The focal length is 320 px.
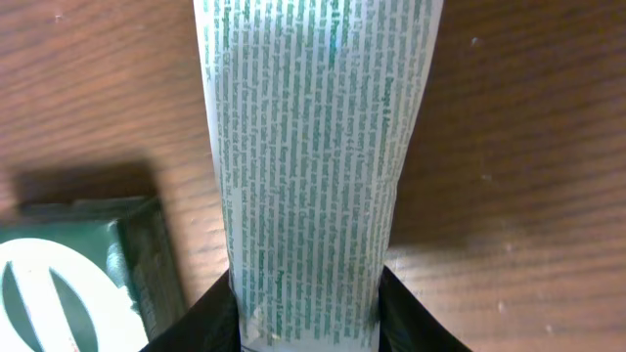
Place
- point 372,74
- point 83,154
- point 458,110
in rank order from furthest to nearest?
point 83,154
point 458,110
point 372,74

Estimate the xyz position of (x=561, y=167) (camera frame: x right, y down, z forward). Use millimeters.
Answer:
(75, -2, 93)

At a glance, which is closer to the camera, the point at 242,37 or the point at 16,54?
the point at 242,37

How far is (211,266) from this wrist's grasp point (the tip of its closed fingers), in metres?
0.044

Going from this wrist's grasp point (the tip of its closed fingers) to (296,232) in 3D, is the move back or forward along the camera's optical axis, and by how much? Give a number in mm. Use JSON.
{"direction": "back", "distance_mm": 20}

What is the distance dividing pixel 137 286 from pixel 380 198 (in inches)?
3.13

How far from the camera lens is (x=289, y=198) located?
7.3cm

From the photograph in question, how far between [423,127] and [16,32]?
134 mm

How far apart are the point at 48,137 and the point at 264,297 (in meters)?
0.099

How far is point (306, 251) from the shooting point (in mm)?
75

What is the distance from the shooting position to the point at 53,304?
0.100 m

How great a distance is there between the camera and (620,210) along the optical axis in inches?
3.72

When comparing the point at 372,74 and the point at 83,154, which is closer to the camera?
the point at 372,74

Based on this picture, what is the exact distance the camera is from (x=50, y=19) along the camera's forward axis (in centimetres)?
10.0

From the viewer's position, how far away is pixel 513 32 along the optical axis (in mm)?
85

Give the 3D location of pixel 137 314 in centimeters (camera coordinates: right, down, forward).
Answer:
(-5.4, 4.4, 9.8)

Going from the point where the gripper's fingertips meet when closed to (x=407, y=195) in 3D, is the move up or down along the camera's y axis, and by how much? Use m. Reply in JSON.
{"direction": "up", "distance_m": 0.028}

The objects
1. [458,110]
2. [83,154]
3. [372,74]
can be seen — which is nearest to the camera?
[372,74]

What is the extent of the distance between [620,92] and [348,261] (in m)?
0.087

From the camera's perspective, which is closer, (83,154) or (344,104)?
(344,104)

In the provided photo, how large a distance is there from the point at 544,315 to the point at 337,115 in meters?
0.103

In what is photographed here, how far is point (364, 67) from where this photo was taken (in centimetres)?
6.6

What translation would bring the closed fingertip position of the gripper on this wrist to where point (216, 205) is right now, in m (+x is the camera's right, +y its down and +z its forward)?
(-0.032, -0.024, 0.016)

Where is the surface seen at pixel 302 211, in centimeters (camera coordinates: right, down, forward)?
(-0.2, 0.9, 7.3)

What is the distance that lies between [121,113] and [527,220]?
5.37 inches

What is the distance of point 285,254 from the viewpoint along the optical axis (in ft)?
0.249

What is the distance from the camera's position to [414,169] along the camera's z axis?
3.89 inches
